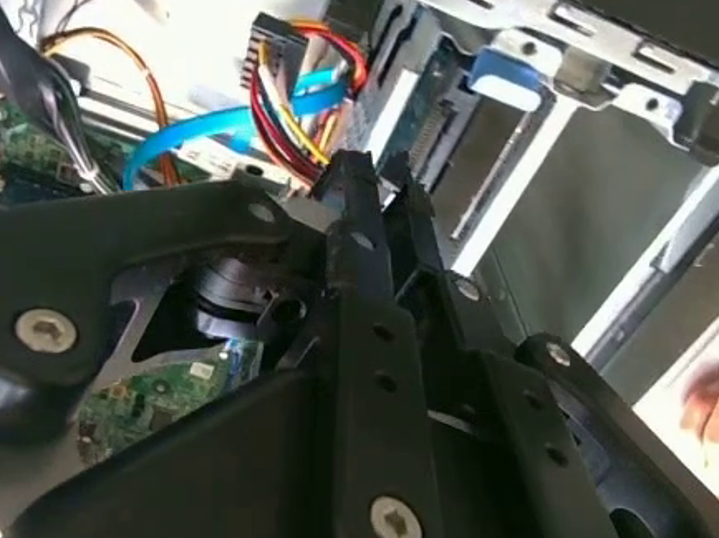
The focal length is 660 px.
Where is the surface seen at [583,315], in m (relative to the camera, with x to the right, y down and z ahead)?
(0.080, 0.016, 0.240)

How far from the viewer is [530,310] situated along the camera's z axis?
27.5cm

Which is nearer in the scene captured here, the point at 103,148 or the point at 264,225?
the point at 264,225

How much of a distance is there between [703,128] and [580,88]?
0.101 ft

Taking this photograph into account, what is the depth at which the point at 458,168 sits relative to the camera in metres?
0.178

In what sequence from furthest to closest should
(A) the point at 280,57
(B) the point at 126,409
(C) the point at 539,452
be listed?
(B) the point at 126,409 → (A) the point at 280,57 → (C) the point at 539,452

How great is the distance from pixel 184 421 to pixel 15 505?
18 mm

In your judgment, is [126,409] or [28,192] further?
[126,409]

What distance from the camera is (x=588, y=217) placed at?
0.829 ft

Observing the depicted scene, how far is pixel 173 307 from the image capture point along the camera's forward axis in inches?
4.15

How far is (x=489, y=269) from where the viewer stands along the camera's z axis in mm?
316

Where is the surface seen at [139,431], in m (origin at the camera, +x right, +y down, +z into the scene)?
(-0.145, 0.107, 0.432)

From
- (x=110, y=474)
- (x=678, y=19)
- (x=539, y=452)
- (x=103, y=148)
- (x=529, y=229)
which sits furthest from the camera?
(x=529, y=229)

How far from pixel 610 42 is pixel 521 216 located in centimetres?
16.4

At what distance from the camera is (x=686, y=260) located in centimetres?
17.7

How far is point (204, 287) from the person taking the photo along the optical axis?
0.107 meters

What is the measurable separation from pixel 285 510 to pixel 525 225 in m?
0.250

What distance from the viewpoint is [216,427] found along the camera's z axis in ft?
0.240

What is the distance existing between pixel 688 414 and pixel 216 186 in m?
0.433

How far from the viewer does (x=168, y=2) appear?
29.2 cm

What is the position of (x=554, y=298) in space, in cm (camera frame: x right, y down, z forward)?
(7.6, 1.1, 26.2)

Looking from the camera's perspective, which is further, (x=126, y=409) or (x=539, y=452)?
(x=126, y=409)

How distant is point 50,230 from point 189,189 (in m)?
0.027
